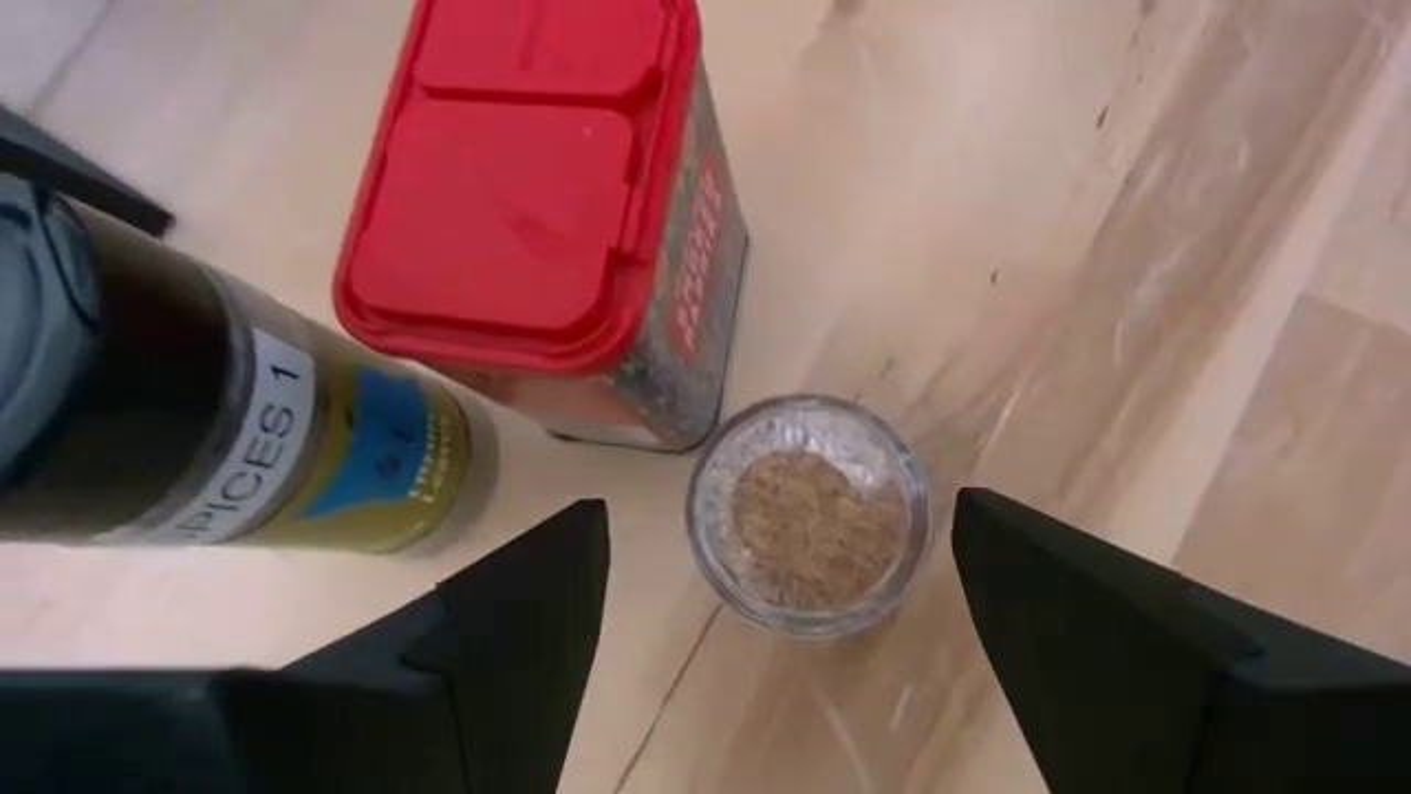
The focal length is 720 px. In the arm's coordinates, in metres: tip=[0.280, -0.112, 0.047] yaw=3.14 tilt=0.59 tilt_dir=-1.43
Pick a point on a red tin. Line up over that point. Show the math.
Red tin: pixel (547, 210)
Where the gripper would land: (777, 528)
Offset right in the picture: about -0.030 m
Offset up in the picture: about 0.042 m
Picture right, in the arm's axes = (cos(yaw), sin(yaw)) = (cos(3.14), sin(3.14)) = (-1.000, 0.002)
Picture up, in the arm's axes = (-sin(yaw), cos(yaw)) = (-0.002, -1.000)
Move = offset right * picture right + offset up * picture up = -0.030 * (-1.000, 0.002) + 0.042 * (-0.002, -1.000) = (0.030, -0.042) m
New position = tip + move = (0.280, -0.112) + (0.030, -0.042) = (0.310, -0.154) m
Distance to move = sqrt(0.030^2 + (-0.042)^2) = 0.052 m
Lined up to begin with (within 0.02 m)? 0.052 >= 0.02, so no
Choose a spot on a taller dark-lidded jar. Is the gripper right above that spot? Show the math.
Taller dark-lidded jar: pixel (199, 409)
Where the gripper would land: (777, 528)
Offset right in the picture: about -0.075 m
Offset up in the picture: about 0.015 m
Picture right, in the arm's axes = (cos(yaw), sin(yaw)) = (cos(3.14), sin(3.14)) = (-1.000, 0.002)
Picture up, in the arm's axes = (-sin(yaw), cos(yaw)) = (-0.002, -1.000)
Move = offset right * picture right + offset up * picture up = -0.075 * (-1.000, 0.002) + 0.015 * (-0.002, -1.000) = (0.075, -0.015) m
New position = tip + move = (0.280, -0.112) + (0.075, -0.015) = (0.355, -0.127) m
Distance to move = sqrt(0.075^2 + (-0.015)^2) = 0.076 m
Lined up (within 0.02 m)? 0.076 >= 0.02, so no
